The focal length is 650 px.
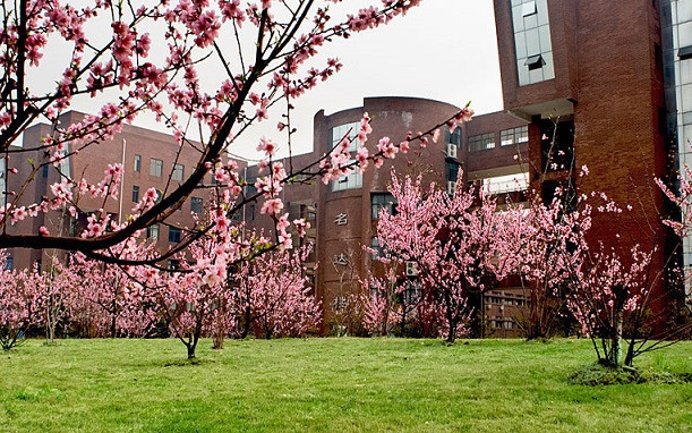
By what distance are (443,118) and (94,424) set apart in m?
43.0

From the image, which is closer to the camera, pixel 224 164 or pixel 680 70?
pixel 224 164

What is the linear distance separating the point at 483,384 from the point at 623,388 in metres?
2.04

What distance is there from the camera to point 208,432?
713 cm

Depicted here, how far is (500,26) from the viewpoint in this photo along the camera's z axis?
3871 cm

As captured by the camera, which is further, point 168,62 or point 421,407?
point 421,407

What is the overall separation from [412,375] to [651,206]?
24.7 m

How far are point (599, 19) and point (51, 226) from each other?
38.3 meters

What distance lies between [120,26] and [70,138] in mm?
1242

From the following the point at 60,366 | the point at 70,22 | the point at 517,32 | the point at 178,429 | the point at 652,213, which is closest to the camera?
the point at 70,22

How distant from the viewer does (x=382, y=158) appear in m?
5.90

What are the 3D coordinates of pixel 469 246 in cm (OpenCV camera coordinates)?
(481, 117, 2548)

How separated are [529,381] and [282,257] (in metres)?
27.2

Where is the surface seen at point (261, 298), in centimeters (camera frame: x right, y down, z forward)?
(-419, 404, 3200)

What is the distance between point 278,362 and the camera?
51.7ft

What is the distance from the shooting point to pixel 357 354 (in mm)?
17854

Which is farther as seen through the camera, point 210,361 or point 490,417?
point 210,361

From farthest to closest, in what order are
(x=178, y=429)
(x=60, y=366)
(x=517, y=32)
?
(x=517, y=32), (x=60, y=366), (x=178, y=429)

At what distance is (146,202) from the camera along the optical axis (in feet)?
21.9

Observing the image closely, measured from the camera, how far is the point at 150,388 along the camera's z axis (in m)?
10.9

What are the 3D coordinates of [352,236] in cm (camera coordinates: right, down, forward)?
(50, 150, 4926)

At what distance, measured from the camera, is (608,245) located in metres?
34.5

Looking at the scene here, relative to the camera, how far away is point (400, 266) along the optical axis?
45.0m
